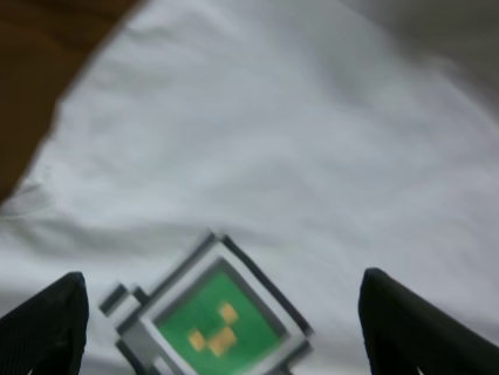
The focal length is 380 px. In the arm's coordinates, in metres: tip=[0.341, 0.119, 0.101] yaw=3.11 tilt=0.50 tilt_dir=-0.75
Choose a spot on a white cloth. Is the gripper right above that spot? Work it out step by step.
White cloth: pixel (306, 134)
Going straight down, the gripper lands at: (303, 208)
Error right in the image ≈ 0.001 m
Error up in the image ≈ 0.038 m
Image right, in the arm's axes = (cos(yaw), sin(yaw)) = (cos(3.11), sin(3.11)) = (-1.000, 0.032)
Image up, in the arm's axes = (-sin(yaw), cos(yaw)) = (-0.032, -1.000)
Move = error right × image right + error up × image up = 0.001 × (-1.000, 0.032) + 0.038 × (-0.032, -1.000) = (-0.002, -0.038) m
Goal = tip + move = (0.341, 0.119) + (-0.002, -0.038) = (0.339, 0.081) m
Length of the move = √((-0.002)² + (-0.038)²) = 0.038 m
Lined up (within 0.02 m)? 0.038 ≥ 0.02, so no
